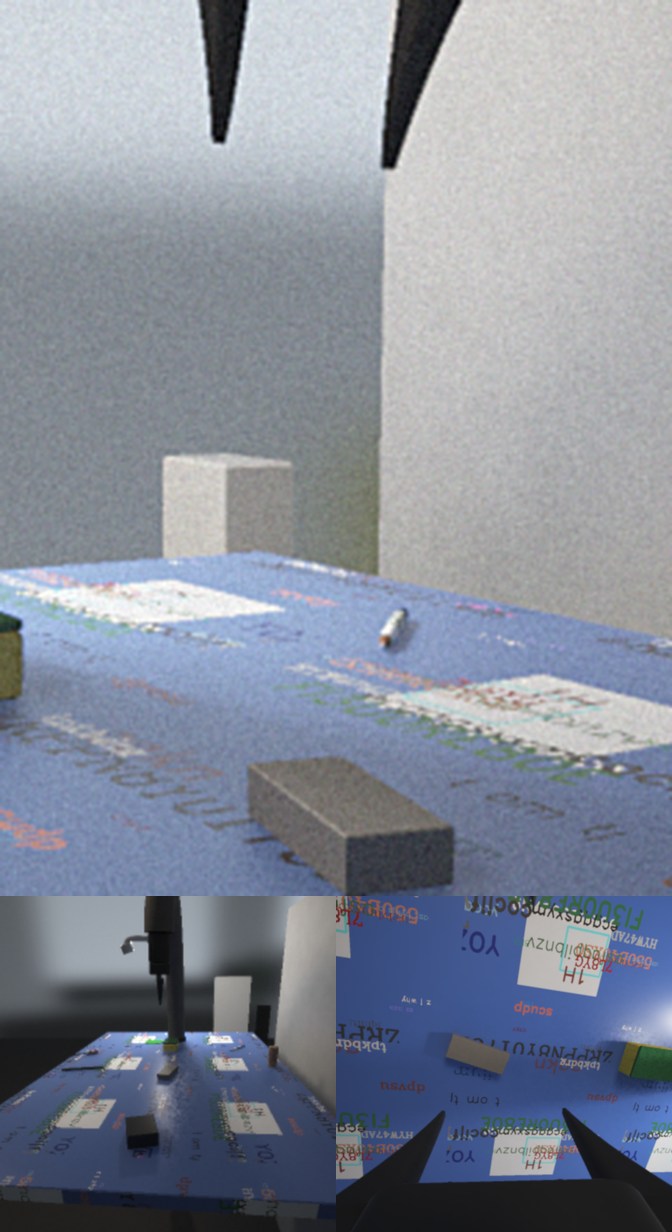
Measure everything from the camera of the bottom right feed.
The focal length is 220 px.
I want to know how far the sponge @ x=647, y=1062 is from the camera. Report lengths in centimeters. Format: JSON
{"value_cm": 38.7}
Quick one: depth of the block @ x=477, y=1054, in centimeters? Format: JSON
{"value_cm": 35.0}
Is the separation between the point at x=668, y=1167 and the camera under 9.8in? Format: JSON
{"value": false}
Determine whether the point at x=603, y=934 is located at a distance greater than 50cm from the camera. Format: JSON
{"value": false}
